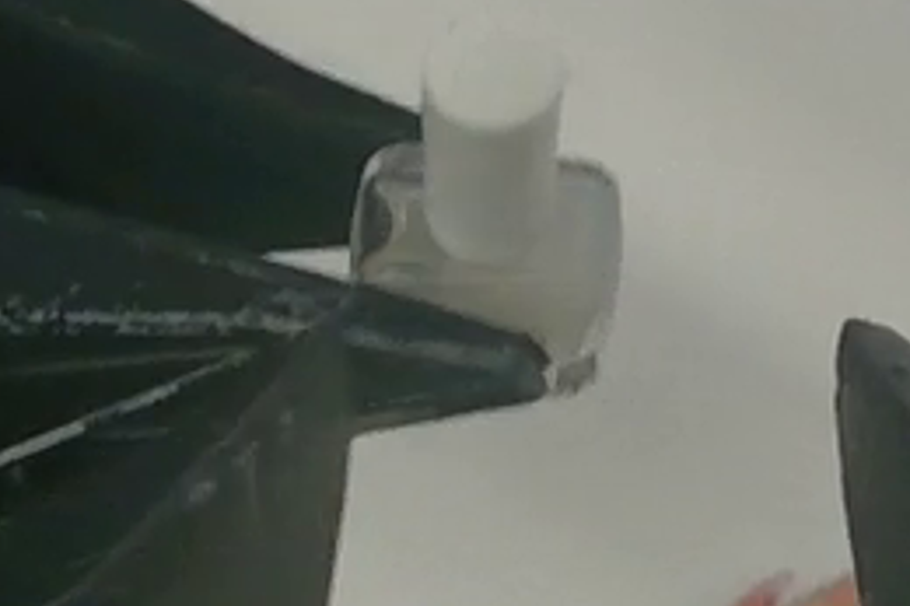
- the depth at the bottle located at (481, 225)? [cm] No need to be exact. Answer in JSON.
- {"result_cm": 17}
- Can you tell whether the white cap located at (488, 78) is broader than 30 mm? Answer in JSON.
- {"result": false}
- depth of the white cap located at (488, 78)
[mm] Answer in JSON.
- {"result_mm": 152}
